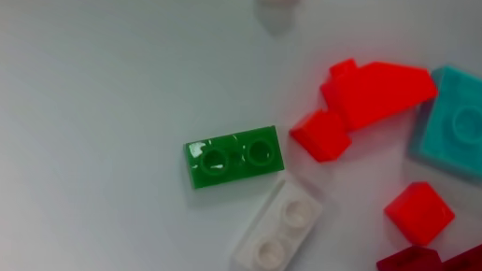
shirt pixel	not in frame
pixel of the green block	[235, 156]
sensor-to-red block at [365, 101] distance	7.5 in
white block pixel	[276, 231]
